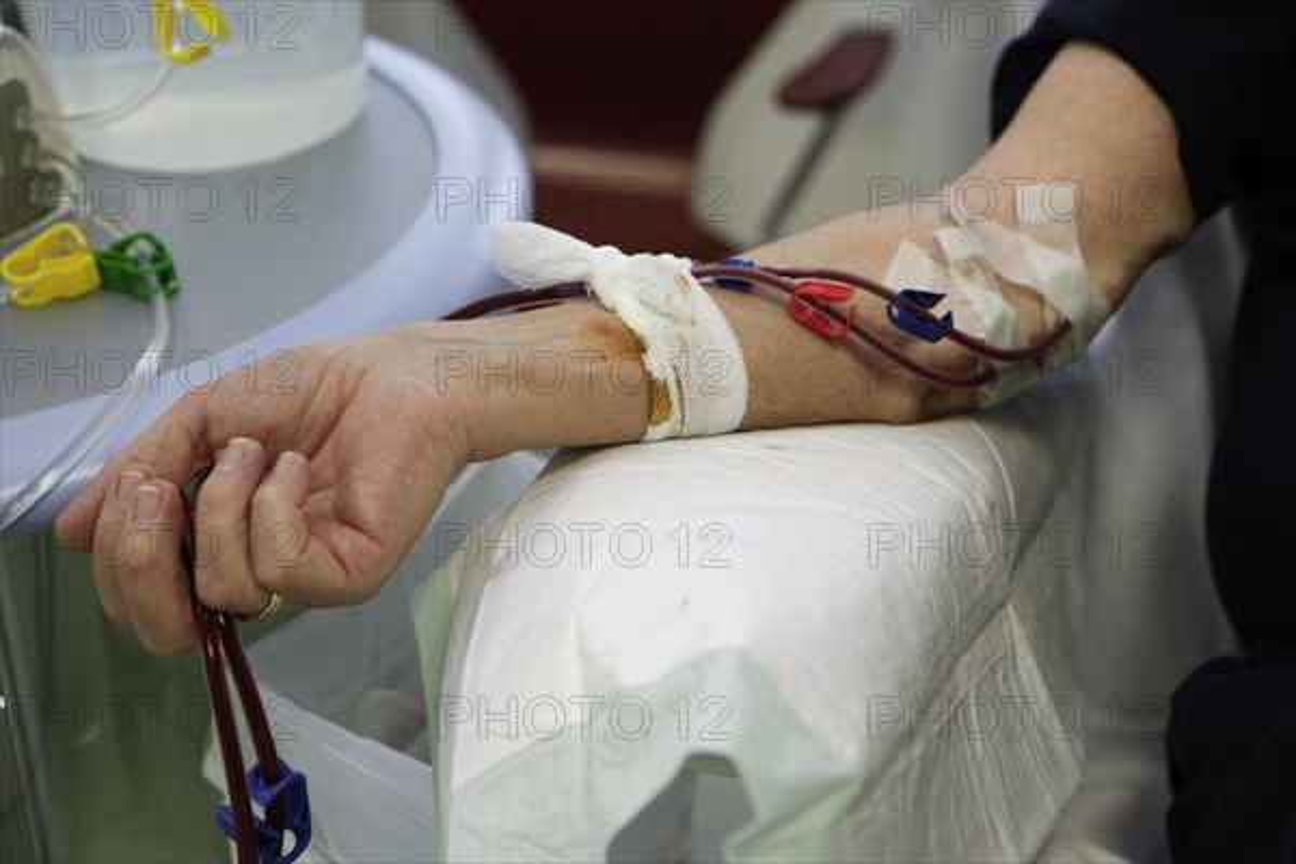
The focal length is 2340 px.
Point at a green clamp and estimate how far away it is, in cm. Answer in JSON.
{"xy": [137, 266], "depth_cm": 106.4}
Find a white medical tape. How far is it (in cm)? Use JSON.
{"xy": [651, 316], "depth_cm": 95.2}
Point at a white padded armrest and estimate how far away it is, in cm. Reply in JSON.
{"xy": [765, 644], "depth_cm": 82.7}
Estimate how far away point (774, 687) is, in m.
0.821
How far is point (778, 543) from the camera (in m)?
0.873
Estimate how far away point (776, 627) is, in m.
0.833
